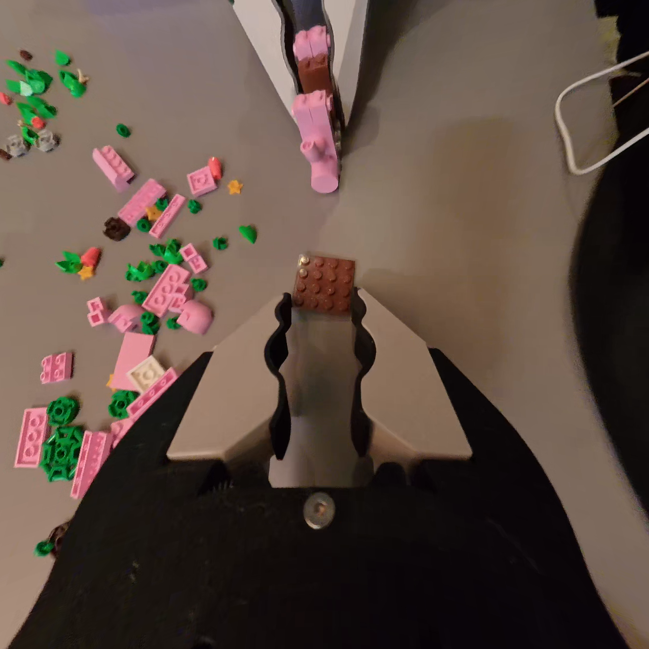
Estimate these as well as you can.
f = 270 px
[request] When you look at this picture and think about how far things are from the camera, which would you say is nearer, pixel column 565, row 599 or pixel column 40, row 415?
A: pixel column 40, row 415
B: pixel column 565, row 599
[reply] B
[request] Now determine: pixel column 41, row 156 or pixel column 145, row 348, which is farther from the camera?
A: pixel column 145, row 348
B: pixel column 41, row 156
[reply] B
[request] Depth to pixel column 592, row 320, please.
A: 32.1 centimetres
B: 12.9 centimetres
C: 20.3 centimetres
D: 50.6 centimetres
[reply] B
